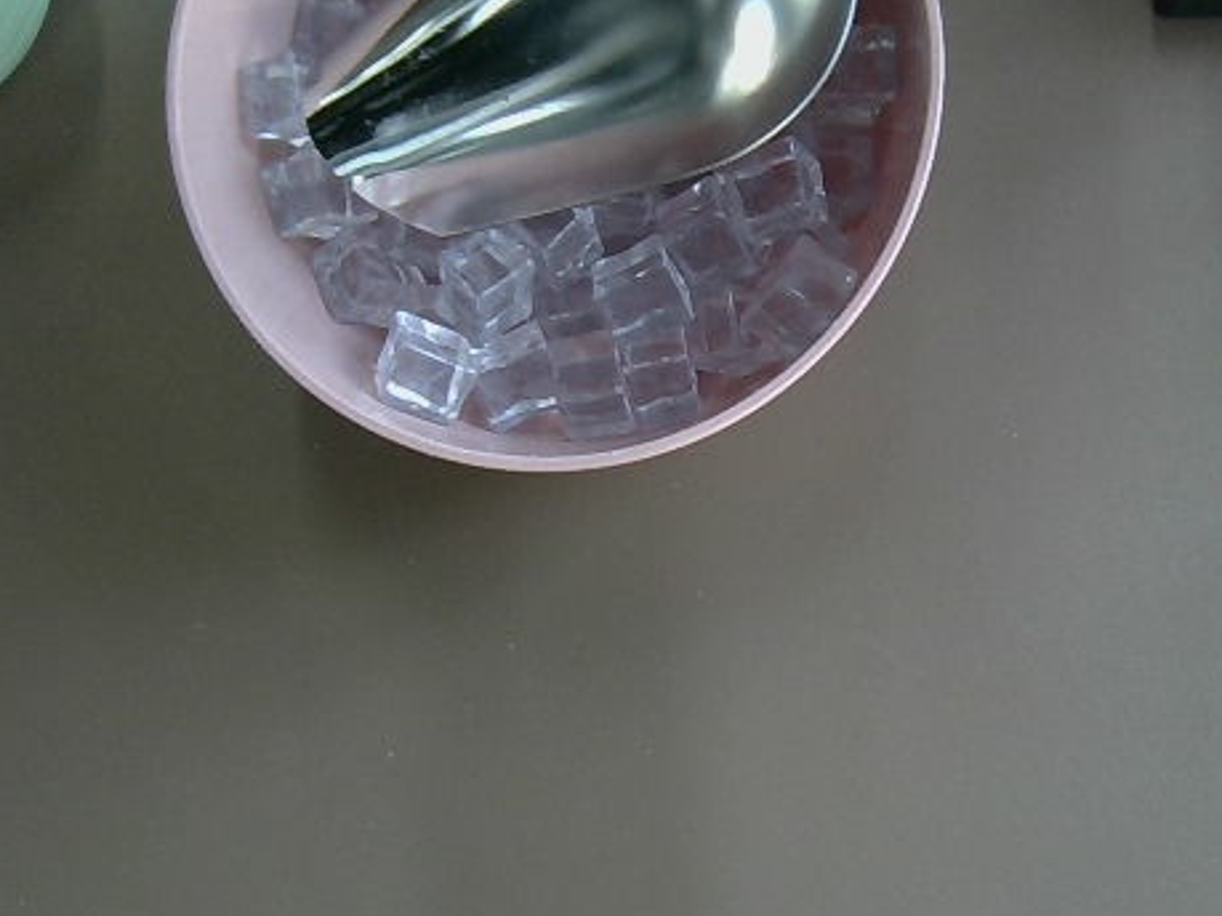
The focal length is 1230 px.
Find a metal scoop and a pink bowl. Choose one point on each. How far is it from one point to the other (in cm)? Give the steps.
Metal scoop: pixel (507, 94), depth ≈ 32.6 cm
Pink bowl: pixel (235, 14), depth ≈ 33.9 cm
Difference in the image plane ≈ 8.2 cm
Depth difference = 33.9 - 32.6 = 1.3 cm
Total distance = sqrt(difference in the image plane^2 + depth difference^2) = sqrt(8.2^2 + 1.3^2) = 8.3 cm
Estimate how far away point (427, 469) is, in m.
0.418
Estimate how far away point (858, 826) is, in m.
0.408
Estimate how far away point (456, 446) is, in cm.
32.3
